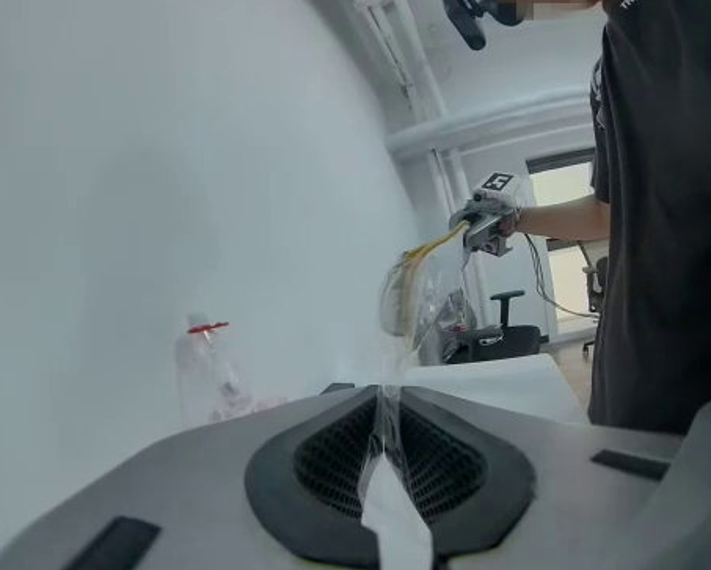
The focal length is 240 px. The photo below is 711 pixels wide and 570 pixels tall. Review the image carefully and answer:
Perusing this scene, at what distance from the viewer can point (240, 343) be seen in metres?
0.45

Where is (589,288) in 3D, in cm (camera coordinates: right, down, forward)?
(179.4, 5.6, 132.4)

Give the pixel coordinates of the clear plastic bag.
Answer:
(413, 297)

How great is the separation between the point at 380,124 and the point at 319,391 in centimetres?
198.6

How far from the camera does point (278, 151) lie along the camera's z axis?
62.2cm

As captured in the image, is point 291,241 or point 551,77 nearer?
point 291,241

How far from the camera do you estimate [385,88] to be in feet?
6.25

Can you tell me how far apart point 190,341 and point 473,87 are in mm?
2593

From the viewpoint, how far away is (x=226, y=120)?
0.46 meters

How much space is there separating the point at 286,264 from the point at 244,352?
0.25 m

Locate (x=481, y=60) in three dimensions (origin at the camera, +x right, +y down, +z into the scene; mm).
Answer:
(1131, -2113, 1469)

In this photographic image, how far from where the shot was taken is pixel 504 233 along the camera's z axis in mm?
397

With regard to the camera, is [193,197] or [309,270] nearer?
[193,197]

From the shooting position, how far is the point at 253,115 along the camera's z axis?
0.54 metres

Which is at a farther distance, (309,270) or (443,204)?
(443,204)

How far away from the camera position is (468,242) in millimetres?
363

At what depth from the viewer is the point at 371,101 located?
160.3cm

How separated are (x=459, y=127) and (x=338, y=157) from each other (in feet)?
3.95
